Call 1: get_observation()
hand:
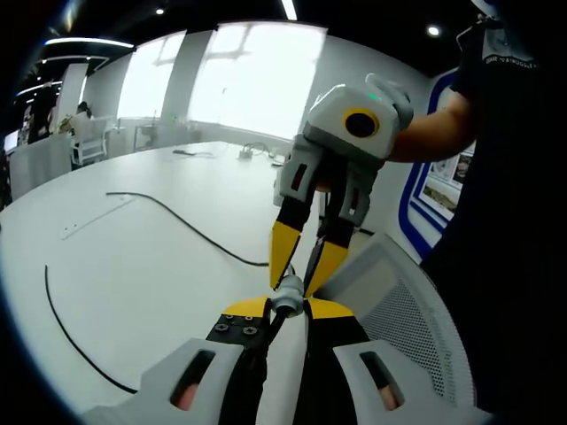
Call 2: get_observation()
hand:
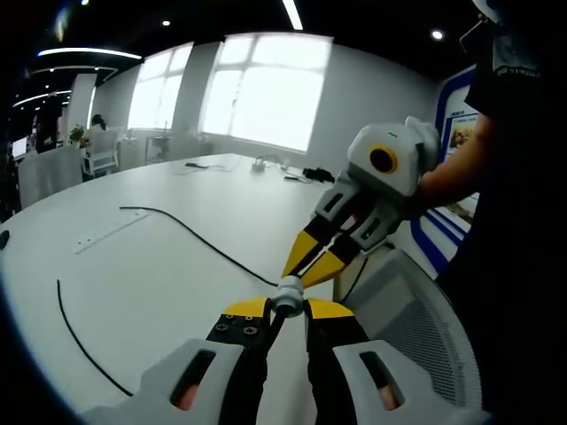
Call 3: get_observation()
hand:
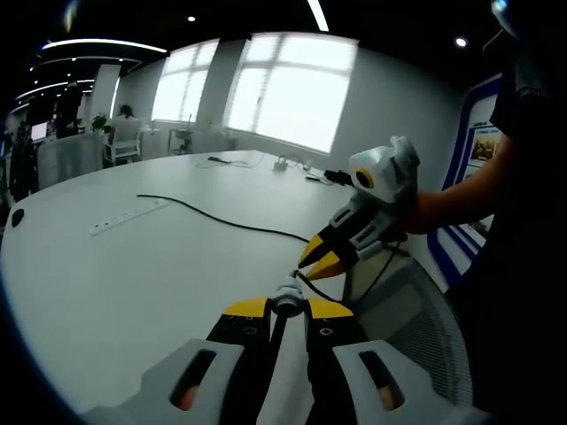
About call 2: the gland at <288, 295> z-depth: 0.109 metres
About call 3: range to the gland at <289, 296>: 0.110 metres
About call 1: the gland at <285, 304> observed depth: 0.110 metres
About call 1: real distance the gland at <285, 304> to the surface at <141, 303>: 0.261 metres
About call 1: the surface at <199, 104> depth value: 2.337 metres
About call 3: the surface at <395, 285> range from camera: 0.286 metres
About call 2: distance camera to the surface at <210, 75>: 2.219 metres
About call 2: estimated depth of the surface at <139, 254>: 0.325 metres
